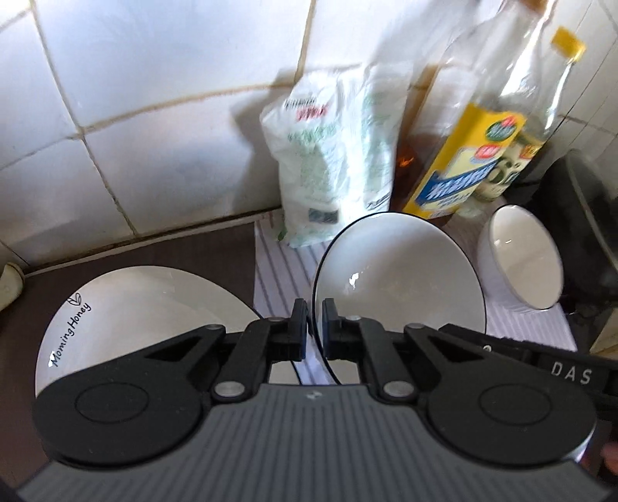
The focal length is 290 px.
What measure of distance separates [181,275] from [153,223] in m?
0.088

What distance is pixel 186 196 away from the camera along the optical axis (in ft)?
0.736

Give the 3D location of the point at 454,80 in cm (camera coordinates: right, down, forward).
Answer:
(10.5, -12.0, 17.1)

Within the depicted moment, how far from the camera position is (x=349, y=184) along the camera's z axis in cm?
21.3

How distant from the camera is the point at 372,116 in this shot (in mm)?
198

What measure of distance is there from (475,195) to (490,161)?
0.086 metres

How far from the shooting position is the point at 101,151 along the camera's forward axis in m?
0.149

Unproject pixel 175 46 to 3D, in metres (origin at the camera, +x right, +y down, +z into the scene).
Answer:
(-0.073, -0.105, 0.116)

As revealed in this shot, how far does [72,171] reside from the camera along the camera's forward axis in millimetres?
148

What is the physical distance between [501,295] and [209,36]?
29.9 cm

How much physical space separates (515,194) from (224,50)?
50.3 centimetres

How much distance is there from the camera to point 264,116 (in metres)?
0.164

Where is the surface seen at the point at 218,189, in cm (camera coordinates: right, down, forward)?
(-7.8, -4.5, 23.2)

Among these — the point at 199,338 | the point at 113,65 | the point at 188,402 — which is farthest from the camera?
the point at 113,65

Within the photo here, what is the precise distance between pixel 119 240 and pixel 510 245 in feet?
1.324

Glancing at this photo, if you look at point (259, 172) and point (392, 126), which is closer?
point (392, 126)

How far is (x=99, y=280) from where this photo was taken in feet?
0.537

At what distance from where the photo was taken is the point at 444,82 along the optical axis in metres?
0.178

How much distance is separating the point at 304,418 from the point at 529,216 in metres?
0.325

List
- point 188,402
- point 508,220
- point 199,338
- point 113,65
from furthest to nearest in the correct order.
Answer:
point 508,220 → point 113,65 → point 199,338 → point 188,402

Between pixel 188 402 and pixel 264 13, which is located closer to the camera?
pixel 188 402

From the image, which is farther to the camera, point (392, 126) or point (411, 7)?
point (392, 126)

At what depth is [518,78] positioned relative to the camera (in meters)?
0.148
